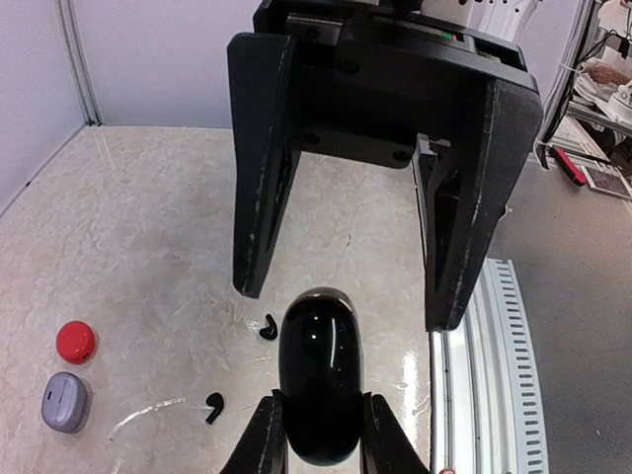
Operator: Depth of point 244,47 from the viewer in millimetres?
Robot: I'd estimate 95 millimetres.
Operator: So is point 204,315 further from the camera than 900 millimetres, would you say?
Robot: no
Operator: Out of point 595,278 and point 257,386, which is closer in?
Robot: Point 257,386 is closer.
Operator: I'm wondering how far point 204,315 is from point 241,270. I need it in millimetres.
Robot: ~283 millimetres
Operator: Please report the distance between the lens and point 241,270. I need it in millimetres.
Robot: About 105 millimetres from the camera.
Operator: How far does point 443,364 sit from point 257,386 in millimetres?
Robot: Around 190 millimetres, point to point.
